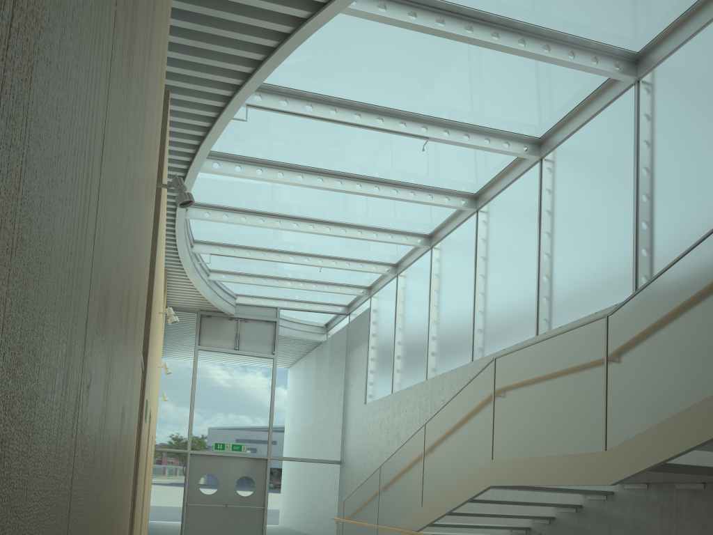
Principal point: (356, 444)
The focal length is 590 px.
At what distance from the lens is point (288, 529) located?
15.2m

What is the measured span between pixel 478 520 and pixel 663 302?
5.37m

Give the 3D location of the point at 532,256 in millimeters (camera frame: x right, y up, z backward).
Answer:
(2398, 2562, -8067)

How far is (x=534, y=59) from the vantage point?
6061 millimetres

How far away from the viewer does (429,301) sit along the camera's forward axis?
11.2 meters

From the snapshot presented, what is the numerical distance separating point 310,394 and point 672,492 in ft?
36.2

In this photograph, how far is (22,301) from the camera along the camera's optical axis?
21.2 inches

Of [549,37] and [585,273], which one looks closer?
[549,37]

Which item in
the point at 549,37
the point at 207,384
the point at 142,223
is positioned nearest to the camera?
the point at 142,223

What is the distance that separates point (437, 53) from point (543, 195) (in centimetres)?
246

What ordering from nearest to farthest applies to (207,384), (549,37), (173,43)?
(173,43), (549,37), (207,384)

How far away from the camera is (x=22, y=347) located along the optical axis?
1.81 ft

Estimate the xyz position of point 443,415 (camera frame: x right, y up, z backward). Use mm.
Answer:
(994, 331, -6731)

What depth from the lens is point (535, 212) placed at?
26.5 feet

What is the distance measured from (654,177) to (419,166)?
11.8 ft

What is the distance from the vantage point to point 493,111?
7312 millimetres

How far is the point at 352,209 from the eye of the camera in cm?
1010

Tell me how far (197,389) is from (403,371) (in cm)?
555

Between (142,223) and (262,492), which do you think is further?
(262,492)

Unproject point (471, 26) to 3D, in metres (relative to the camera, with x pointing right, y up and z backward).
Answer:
(1.12, 4.09, -5.79)

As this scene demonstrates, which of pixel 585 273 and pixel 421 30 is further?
pixel 585 273

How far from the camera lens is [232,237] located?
37.2 feet

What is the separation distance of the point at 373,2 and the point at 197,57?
67.6 inches
